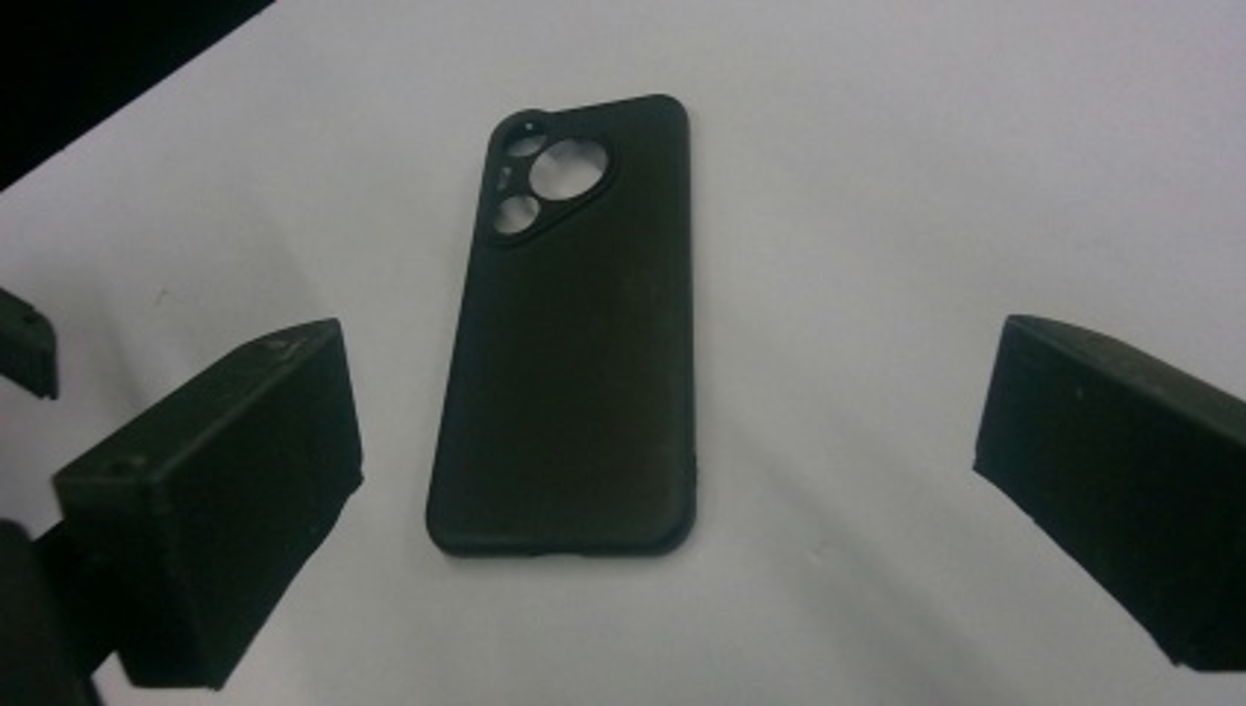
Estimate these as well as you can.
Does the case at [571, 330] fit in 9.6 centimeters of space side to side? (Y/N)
Y
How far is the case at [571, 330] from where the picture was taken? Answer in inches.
~7.8 inches
